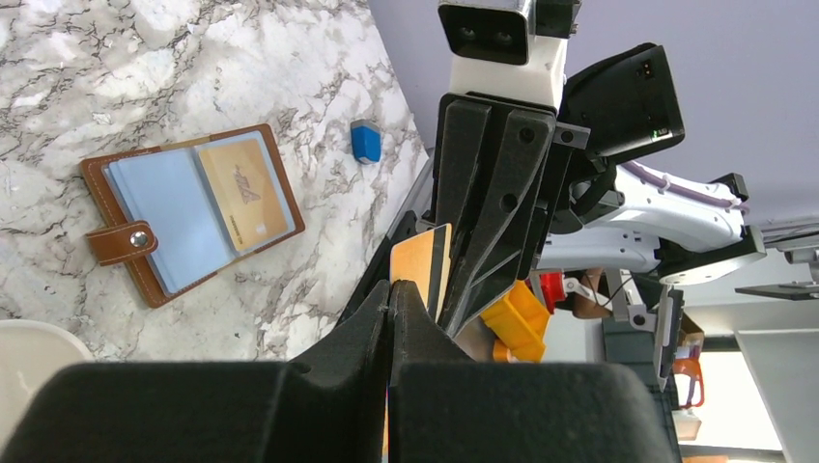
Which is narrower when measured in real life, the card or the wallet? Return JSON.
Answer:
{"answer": "card"}
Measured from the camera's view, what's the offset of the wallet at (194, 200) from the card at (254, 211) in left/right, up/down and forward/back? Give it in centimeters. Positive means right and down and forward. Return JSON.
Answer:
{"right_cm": -2.9, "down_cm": -0.6, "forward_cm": -4.4}
